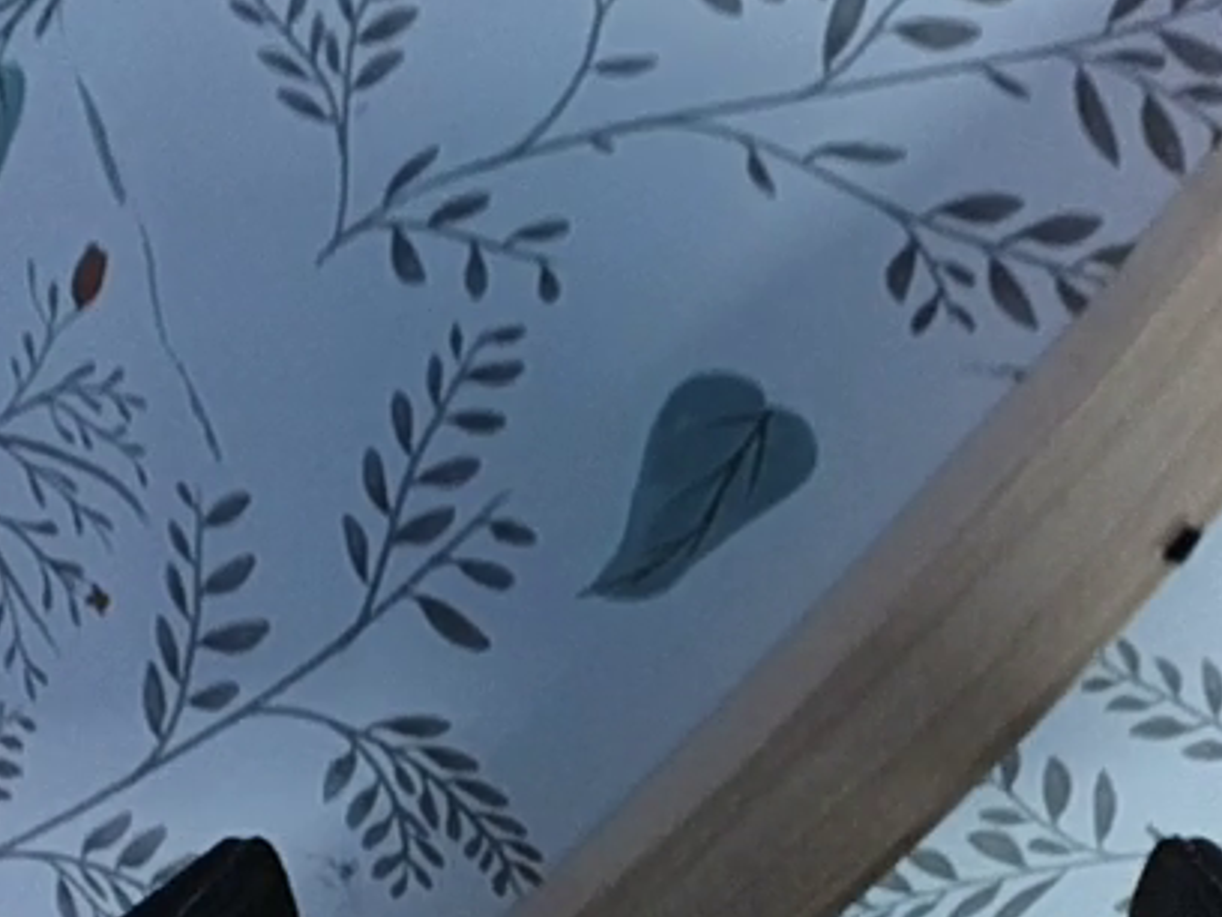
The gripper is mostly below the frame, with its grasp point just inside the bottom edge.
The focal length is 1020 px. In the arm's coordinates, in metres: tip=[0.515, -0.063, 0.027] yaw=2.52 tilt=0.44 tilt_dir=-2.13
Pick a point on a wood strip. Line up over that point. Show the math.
Wood strip: at (1022, 558)
Spot straight below the gripper: (714, 890)
Gap right in the picture ~ 0.030 m
Gap up in the picture ~ 0.037 m
Picture right, in the arm's axes = (cos(yaw), sin(yaw)) = (cos(2.52), sin(2.52)) = (-0.813, 0.582)
Picture up, in the arm's axes = (-sin(yaw), cos(yaw)) = (-0.582, -0.813)
Move = gap right * picture right + gap up * picture up = 0.030 * (-0.813, 0.582) + 0.037 * (-0.582, -0.813) = (-0.046, -0.013) m
New position = tip + move = (0.515, -0.063) + (-0.046, -0.013) = (0.469, -0.076) m
Length of the move = sqrt((-0.046)**2 + (-0.013)**2) = 0.048 m
Lined up to begin with (within 0.02 m)? 0.048 >= 0.02, so no
